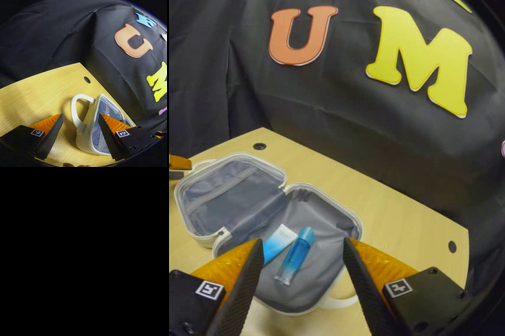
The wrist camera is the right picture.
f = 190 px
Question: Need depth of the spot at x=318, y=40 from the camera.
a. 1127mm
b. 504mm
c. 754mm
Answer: b

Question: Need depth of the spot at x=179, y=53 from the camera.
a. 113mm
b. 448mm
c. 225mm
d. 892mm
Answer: b

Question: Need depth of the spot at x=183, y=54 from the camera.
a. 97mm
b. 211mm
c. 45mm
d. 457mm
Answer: d

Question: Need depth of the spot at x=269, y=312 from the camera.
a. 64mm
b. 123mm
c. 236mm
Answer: c

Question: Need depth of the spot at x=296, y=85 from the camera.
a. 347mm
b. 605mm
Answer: b

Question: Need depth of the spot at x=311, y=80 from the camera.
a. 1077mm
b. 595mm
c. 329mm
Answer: b

